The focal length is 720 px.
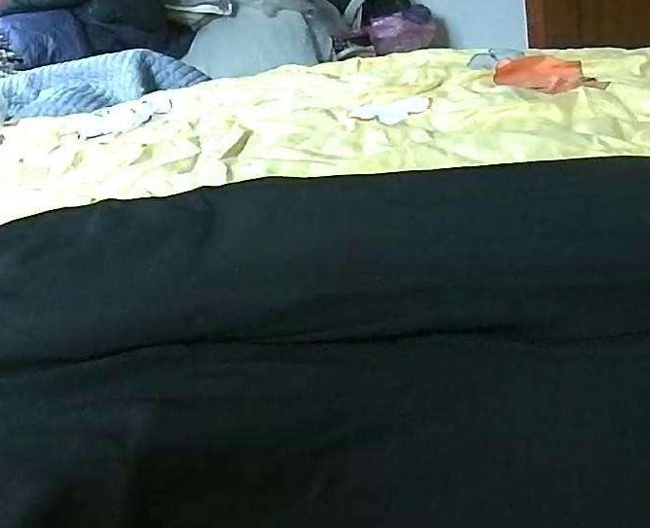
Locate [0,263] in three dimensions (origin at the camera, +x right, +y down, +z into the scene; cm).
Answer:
(-17.2, -0.6, 36.3)

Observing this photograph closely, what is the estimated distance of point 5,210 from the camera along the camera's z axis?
537 millimetres

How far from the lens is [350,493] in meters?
0.213

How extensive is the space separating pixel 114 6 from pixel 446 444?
1.811 m

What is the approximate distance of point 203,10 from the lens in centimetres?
193.2

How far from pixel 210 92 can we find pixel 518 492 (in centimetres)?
60.2

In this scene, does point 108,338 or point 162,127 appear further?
point 162,127

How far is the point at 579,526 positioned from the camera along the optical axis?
19.1 centimetres

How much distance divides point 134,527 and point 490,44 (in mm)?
2379

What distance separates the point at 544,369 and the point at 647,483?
59 millimetres

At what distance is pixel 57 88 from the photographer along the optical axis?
1076mm

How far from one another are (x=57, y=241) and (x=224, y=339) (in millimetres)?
138

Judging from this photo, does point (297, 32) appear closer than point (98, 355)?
No

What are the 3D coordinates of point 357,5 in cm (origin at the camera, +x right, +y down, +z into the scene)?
(10.7, -77.1, 205.8)

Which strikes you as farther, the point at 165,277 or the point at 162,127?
the point at 162,127

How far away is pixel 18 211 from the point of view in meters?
0.526

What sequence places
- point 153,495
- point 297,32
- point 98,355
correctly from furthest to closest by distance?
point 297,32, point 98,355, point 153,495

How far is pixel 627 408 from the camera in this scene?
0.747 feet

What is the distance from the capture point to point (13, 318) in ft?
1.032

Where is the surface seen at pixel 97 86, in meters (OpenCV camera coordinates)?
(-0.338, -0.286, 1.063)

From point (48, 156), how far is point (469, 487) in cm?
56.0

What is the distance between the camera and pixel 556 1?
7.178ft

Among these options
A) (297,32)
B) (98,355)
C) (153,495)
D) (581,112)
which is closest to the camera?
(153,495)
